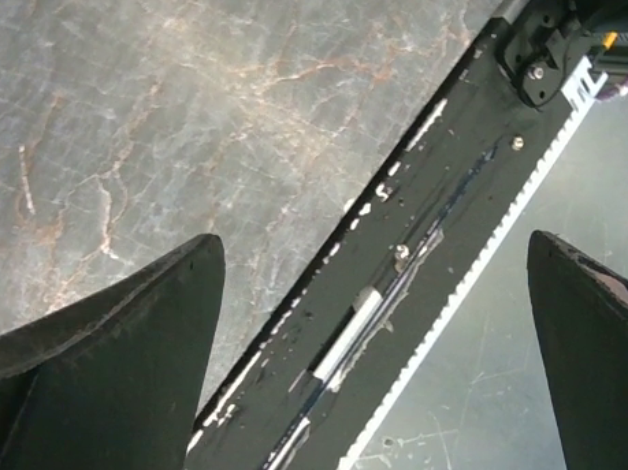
the black rail near 434,208 lateral side relative to the gripper	Right
the black rail near 434,208 forward distance from tips along the tool axis	6.6 inches
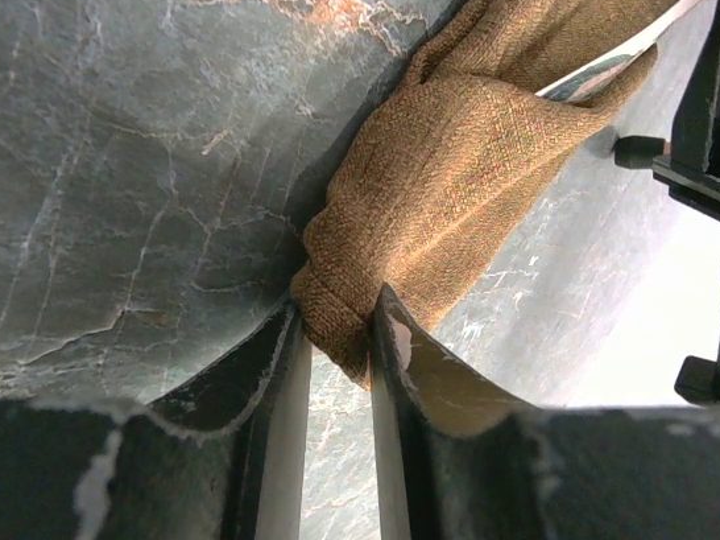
the cloth near 463,159 lateral side relative to the gripper	Right
the cloth near 463,159 forward distance from tips along the tool axis	0.6 inches
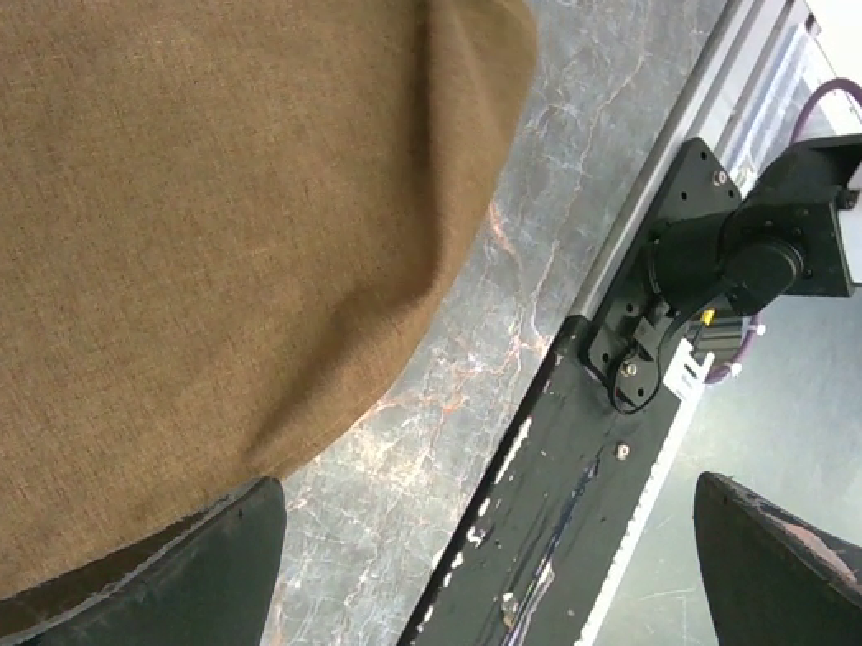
the cloth near 79,248 lateral side relative to the gripper	Left
the cloth near 79,248 forward distance from tips along the tool axis	6.0 inches
